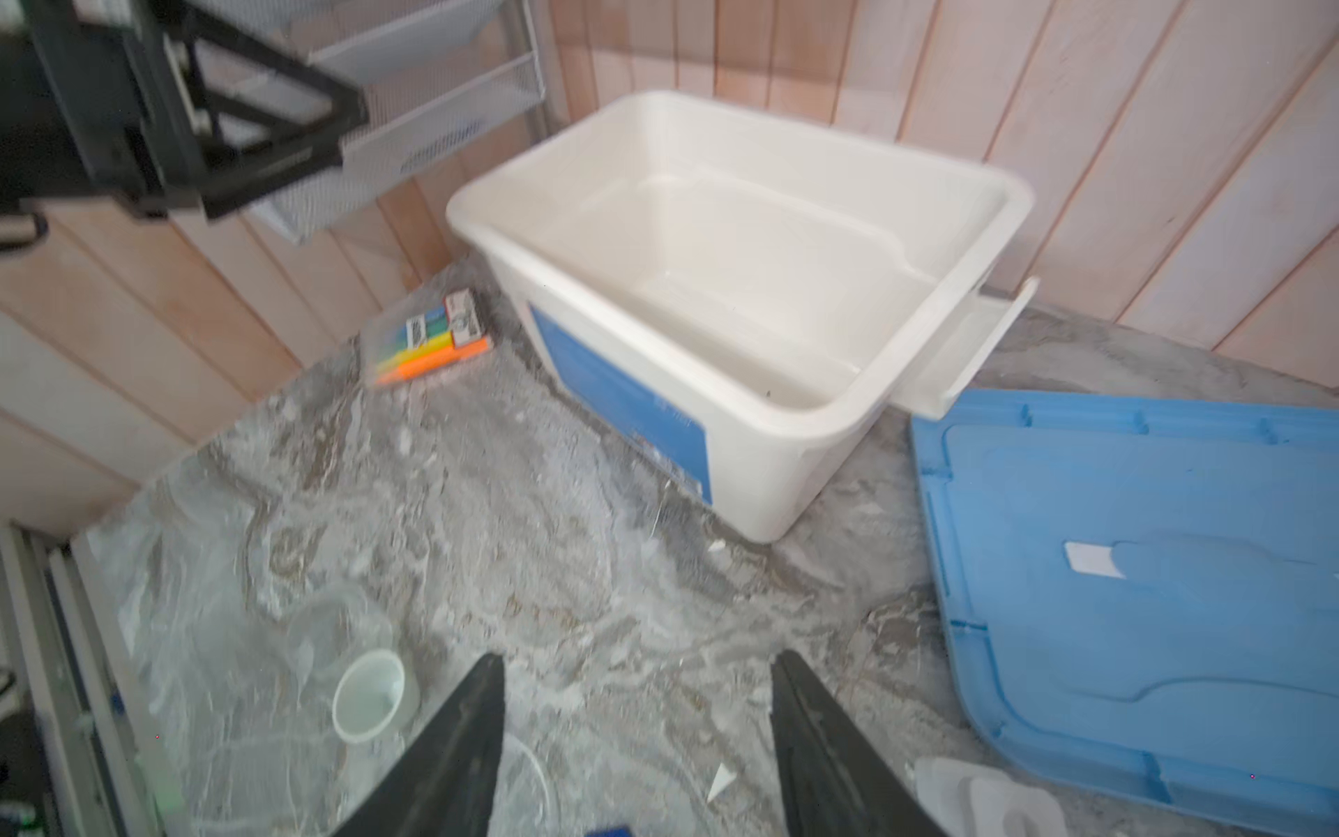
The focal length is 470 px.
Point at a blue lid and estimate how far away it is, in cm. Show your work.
Position in the image: (1132, 524)
Endpoints: (1125, 398), (1125, 796)
Size in the image = 796 - 398 = 398 px
Real size: about 25.5 cm
Depth = focal length * real size / size in the image = 470 * 25.5 / 398 = 30.1 cm
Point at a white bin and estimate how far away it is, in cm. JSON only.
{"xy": [741, 266], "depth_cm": 45.6}
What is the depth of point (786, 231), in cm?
39.9
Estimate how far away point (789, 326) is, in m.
0.450
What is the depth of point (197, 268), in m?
0.485
